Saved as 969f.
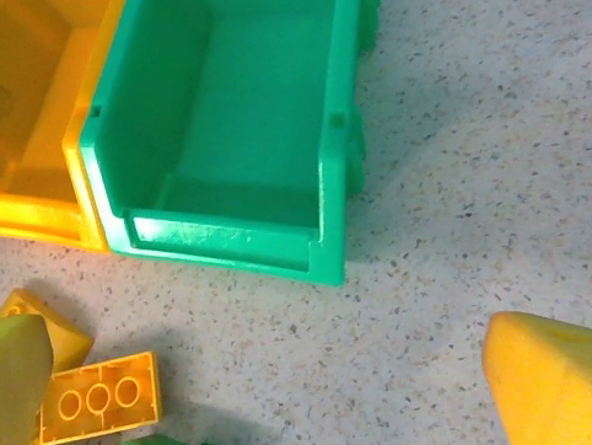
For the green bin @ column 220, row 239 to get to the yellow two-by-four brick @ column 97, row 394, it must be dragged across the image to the left.
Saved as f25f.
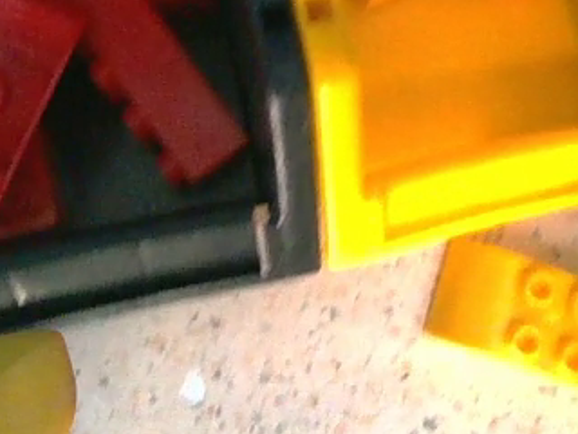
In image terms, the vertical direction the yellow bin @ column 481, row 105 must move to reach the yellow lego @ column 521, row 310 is down.
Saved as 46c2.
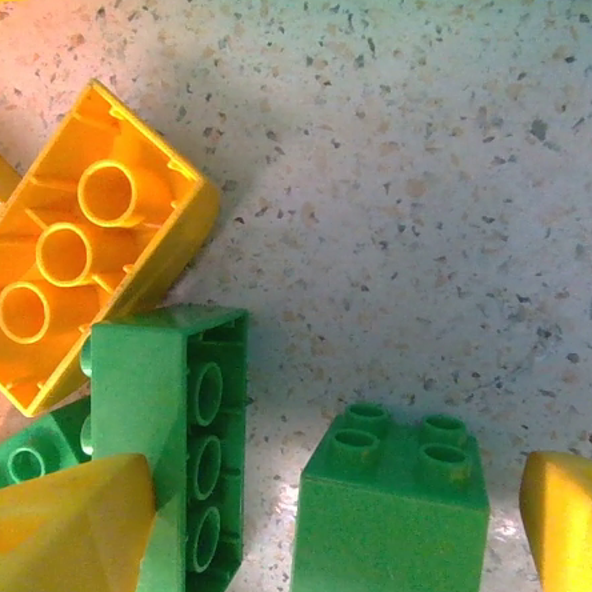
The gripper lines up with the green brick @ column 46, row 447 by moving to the left.
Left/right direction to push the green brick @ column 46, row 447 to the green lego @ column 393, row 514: right.
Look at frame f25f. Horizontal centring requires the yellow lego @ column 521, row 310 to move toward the left.
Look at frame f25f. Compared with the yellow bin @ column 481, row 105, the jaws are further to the left in the image.
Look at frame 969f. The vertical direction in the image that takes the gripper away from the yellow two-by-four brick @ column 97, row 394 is up.
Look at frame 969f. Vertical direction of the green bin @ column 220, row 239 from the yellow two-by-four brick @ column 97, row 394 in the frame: up
